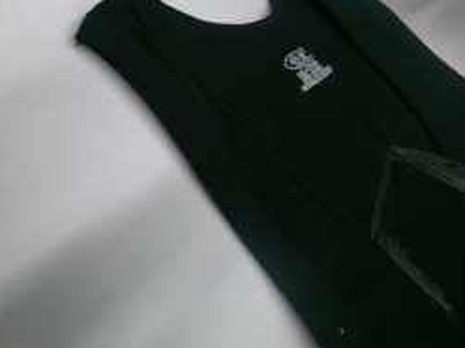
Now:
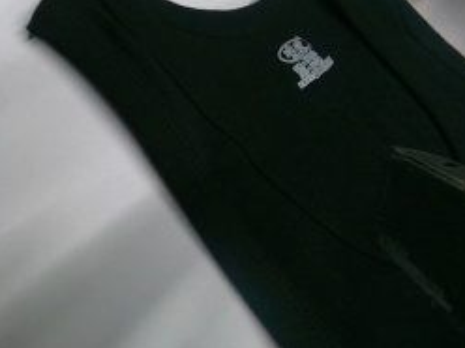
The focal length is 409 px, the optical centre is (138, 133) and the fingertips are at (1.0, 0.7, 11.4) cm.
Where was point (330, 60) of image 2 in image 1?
[330, 68]
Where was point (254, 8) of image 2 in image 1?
[263, 23]
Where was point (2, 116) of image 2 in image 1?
[58, 108]
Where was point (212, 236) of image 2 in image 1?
[230, 208]
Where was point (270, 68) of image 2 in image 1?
[278, 74]
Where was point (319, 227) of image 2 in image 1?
[319, 205]
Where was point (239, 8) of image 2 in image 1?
[250, 23]
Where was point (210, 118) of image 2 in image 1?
[226, 113]
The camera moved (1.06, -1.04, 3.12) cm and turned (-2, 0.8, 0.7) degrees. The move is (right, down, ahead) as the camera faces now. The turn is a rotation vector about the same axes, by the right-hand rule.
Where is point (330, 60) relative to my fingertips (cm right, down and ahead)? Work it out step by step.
Same point in image 1: (330, 68)
Lens distortion: small
Corrected for the turn = (330, 68) rotated by (2, -0.8, -0.7) degrees = (323, 51)
Parallax in y = 51 - 60 = -9 px, too small to triangulate
Depth by eye ≈ 20.3 cm
Right of the camera = (x - centre x) · depth / focal length = (330 - 138) · 20.3 / 409 = 9.5 cm
Down from the camera = (y - centre y) · depth / focal length = (60 - 133) · 20.3 / 409 = -3.6 cm
Offset = (right, down, depth) - fingertips = (9.5, -3.6, 20.3) - (1.0, 0.7, 11.4) = (8.5, -4.3, 8.9) cm
If I closed now, would that point be between the fingertips? no
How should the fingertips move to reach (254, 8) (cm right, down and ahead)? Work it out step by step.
Same point in image 1: (263, 23)
Lens distortion: small
Corrected for the turn = (263, 23) rotated by (2, -0.8, -0.7) degrees = (257, 7)
Parallax in x = 257 - 254 = 3 px, too small to triangulate
Depth by eye ≈ 20.5 cm
Right of the camera = (x - centre x) · depth / focal length = (254 - 138) · 20.5 / 409 = 5.8 cm
Down from the camera = (y - centre y) · depth / focal length = (8 - 133) · 20.5 / 409 = -6.3 cm
Offset = (right, down, depth) - fingertips = (5.8, -6.3, 20.5) - (1.0, 0.7, 11.4) = (4.8, -7.0, 9.1) cm
If I closed now, would that point be between the fingertips? no
